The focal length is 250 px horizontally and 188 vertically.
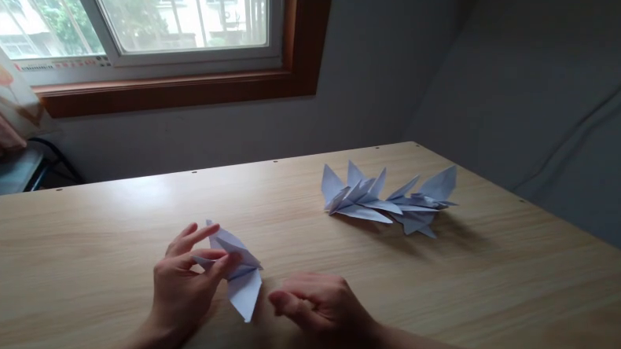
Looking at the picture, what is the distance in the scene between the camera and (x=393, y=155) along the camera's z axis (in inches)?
25.05

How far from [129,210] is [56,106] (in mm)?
669

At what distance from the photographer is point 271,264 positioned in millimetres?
318

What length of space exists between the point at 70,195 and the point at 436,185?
625mm

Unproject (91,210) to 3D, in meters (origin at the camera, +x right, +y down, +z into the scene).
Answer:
(-0.369, 0.079, 0.356)

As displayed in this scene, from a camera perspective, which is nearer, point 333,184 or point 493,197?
point 333,184

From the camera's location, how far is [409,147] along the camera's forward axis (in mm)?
664

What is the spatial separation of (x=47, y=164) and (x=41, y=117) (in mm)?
194

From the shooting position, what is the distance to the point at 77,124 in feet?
2.443

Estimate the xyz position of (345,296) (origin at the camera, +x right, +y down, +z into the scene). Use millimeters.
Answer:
(31, 142, 215)

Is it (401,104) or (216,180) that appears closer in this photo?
(216,180)

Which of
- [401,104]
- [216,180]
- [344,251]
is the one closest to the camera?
[344,251]

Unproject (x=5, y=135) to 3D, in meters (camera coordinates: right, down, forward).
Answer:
(-0.792, -0.143, 0.532)

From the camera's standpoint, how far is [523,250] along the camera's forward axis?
1.306 ft

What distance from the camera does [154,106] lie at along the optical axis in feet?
2.726

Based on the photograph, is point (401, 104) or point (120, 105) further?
point (401, 104)

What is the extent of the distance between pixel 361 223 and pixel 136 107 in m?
0.890

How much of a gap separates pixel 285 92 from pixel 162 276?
0.949 meters

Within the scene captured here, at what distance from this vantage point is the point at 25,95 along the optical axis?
24.02 inches

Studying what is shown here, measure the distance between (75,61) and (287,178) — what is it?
880mm

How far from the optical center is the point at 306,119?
1.111 m

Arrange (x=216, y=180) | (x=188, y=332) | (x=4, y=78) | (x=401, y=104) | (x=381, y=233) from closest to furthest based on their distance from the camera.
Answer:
(x=188, y=332), (x=381, y=233), (x=216, y=180), (x=4, y=78), (x=401, y=104)

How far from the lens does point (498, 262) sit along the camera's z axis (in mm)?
368
